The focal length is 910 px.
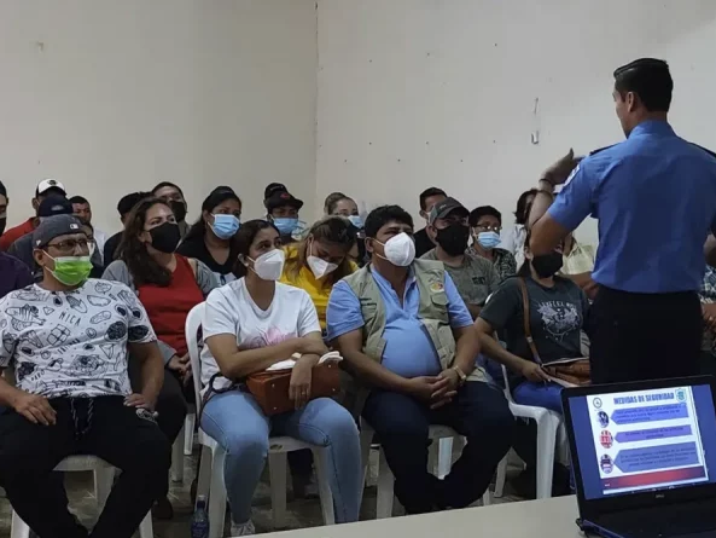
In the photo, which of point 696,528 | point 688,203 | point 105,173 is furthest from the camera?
point 105,173

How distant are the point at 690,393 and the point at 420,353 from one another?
5.73 feet

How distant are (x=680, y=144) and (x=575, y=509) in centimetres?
119

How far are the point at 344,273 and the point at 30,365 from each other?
133 cm

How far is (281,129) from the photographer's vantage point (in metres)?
7.30

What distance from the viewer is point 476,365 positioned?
10.9ft

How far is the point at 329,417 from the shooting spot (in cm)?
290

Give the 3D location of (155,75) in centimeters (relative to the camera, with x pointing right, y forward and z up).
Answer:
(-147, 663, 140)

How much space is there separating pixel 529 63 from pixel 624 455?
4.29 metres

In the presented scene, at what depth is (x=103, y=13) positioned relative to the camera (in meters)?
6.42

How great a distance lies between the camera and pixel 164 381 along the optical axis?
3.22m

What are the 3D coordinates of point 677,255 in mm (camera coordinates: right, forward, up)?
(799, 2240, 33)

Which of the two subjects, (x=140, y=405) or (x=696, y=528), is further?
(x=140, y=405)

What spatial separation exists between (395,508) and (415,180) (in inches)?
133

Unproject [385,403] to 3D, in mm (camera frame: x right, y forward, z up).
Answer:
(94, 3045, -451)

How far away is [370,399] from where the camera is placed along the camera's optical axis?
3.13 metres

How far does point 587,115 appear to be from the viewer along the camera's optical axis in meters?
4.96

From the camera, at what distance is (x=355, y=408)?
3301mm

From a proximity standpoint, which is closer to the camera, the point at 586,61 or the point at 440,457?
the point at 440,457

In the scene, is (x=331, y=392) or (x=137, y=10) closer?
(x=331, y=392)

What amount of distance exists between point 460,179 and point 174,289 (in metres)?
2.88

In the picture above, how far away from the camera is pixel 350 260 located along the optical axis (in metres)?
3.80

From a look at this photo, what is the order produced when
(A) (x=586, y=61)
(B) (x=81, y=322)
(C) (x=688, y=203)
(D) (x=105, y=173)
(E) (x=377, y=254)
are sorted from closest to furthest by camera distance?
(C) (x=688, y=203)
(B) (x=81, y=322)
(E) (x=377, y=254)
(A) (x=586, y=61)
(D) (x=105, y=173)
